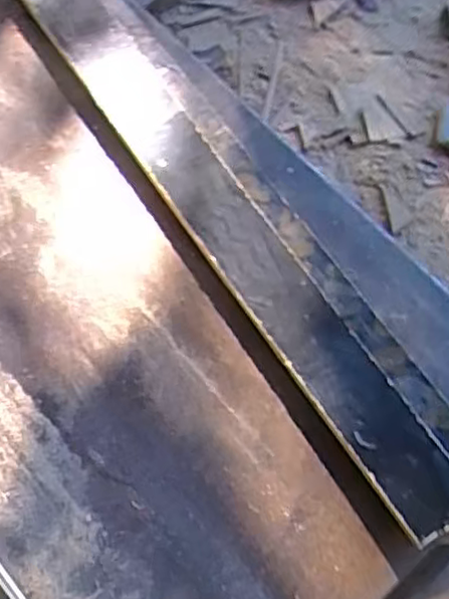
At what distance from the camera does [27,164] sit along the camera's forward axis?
0.646 meters

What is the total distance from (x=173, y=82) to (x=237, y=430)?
338 millimetres

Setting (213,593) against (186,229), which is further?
(186,229)

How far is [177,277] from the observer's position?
60.9 centimetres

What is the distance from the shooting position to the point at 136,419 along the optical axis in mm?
560

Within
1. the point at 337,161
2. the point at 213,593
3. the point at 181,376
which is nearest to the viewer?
the point at 213,593

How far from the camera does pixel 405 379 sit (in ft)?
1.865

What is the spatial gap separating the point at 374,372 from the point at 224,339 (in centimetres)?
12.9

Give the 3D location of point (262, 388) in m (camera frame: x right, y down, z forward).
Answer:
(0.032, 0.077, 0.575)

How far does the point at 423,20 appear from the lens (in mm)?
817

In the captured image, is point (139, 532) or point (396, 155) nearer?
point (139, 532)

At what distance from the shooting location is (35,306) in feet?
1.941

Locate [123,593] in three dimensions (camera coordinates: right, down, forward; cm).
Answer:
(-8.0, 23.3, 50.7)

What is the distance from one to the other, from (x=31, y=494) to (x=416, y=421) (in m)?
0.318

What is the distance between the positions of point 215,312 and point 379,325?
141 mm

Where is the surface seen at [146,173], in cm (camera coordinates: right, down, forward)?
(-7.3, -11.5, 62.0)

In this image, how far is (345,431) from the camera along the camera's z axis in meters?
0.533

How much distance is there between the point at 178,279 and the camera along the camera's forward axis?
60.9cm

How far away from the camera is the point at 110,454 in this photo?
0.548 m

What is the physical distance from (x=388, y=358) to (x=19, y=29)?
19.12 inches

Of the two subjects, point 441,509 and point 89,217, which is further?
point 89,217

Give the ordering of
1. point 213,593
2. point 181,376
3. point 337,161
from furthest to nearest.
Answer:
point 337,161 > point 181,376 > point 213,593

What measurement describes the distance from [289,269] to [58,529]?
0.292 meters
